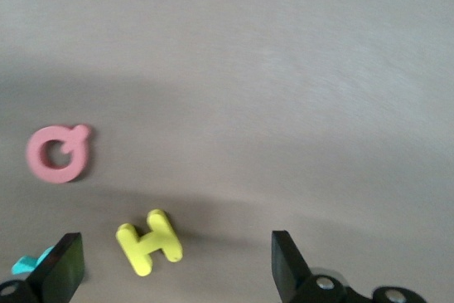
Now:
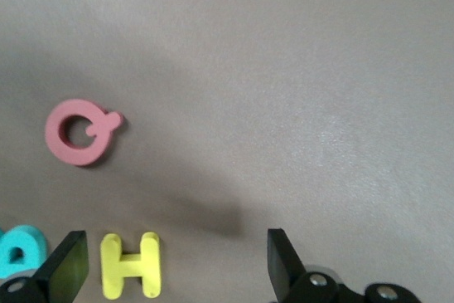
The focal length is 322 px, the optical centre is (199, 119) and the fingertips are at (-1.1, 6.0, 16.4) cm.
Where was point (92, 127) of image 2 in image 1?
[66, 145]
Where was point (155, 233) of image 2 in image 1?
[158, 209]
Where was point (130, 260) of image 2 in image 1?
[146, 238]
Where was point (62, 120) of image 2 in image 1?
[39, 149]
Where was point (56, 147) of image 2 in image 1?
[44, 172]
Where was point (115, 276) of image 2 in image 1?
[140, 255]
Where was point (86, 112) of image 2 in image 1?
[57, 135]
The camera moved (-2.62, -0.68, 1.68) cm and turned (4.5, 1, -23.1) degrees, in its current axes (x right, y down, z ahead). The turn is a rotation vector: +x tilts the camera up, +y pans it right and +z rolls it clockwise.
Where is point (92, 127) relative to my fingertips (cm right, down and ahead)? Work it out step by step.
Same point in image 1: (66, 145)
Lens distortion: small
With the camera's turn undone = (66, 145) rotated by (-4.5, -1, 23.1) degrees = (55, 114)
Parallax in x = 55 - 92 = -37 px
Pixels from centre = 55 - 199 = -144 px
Depth = (focal length · move right - pixels from centre · move ahead) / parallax = (322 · (-2.62) - (-144) · 1.68) / (-37) = (-843.64 - (-241.92)) / (-37) = -601.72 / (-37) = 16.3 cm
Right of the camera = (x - centre x) · depth / focal length = (92 - 199) · 16.3 / 322 = -5.4 cm
Down from the camera = (y - centre y) · depth / focal length = (127 - 119) · 16.3 / 322 = 0.4 cm
From the fingertips = (right, down, depth) - fingertips = (-5.4, 0.4, 16.3) - (-1.1, 6.0, 16.4) = (-4.3, -5.6, -0.1) cm
Between the fingers? no
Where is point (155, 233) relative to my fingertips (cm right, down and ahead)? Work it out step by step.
Same point in image 1: (158, 209)
Lens distortion: small
With the camera's turn undone = (158, 209) rotated by (-4.5, -1, 23.1) degrees = (113, 211)
Parallax in x = 113 - 155 = -42 px
Pixels from centre = 113 - 199 = -86 px
Depth = (focal length · move right - pixels from centre · move ahead) / parallax = (322 · (-2.62) - (-86) · 1.68) / (-42) = (-843.64 - (-144.48)) / (-42) = -699.16 / (-42) = 16.6 cm
Right of the camera = (x - centre x) · depth / focal length = (155 - 199) · 16.6 / 322 = -2.3 cm
Down from the camera = (y - centre y) · depth / focal length = (233 - 119) · 16.6 / 322 = 5.9 cm
From the fingertips = (right, down, depth) - fingertips = (-2.3, 5.9, 16.6) - (-1.1, 6.0, 16.4) = (-1.2, -0.1, 0.2) cm
Between the fingers? yes
